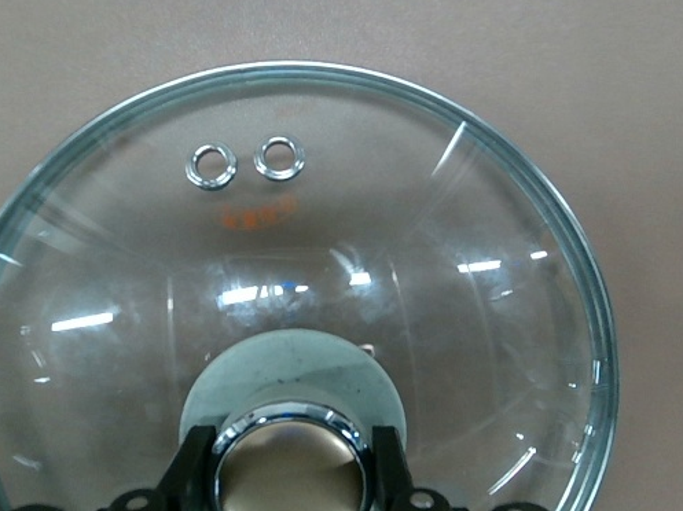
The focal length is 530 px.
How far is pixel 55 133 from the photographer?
194mm

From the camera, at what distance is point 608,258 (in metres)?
0.224

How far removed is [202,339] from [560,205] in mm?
148

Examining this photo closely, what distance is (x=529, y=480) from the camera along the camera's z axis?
0.228 m

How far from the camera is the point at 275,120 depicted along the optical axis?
198 mm

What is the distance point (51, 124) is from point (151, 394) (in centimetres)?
11.1

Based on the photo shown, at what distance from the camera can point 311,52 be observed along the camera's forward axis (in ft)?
0.645

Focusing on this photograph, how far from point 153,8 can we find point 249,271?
0.335 feet

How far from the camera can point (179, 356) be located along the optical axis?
0.689 ft

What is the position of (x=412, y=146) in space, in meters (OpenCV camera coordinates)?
(0.027, -0.042, 0.204)

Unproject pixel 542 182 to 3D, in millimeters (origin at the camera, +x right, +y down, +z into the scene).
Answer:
(76, -28, 204)

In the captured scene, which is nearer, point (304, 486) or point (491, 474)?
point (304, 486)

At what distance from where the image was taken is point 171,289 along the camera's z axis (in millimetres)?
207

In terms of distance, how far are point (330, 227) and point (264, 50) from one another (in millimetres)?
70

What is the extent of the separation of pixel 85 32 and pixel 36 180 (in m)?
0.056

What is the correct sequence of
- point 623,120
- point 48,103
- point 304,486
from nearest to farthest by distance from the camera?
point 304,486 → point 48,103 → point 623,120

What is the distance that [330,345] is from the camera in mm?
172

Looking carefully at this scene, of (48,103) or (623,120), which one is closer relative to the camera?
(48,103)

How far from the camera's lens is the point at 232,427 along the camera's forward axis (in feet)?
0.461

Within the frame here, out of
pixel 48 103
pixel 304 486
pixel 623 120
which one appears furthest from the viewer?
pixel 623 120

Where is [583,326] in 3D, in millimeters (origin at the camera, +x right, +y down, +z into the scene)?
(99, 29, 220)

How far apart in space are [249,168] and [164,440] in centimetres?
11.7

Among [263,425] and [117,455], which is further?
[117,455]
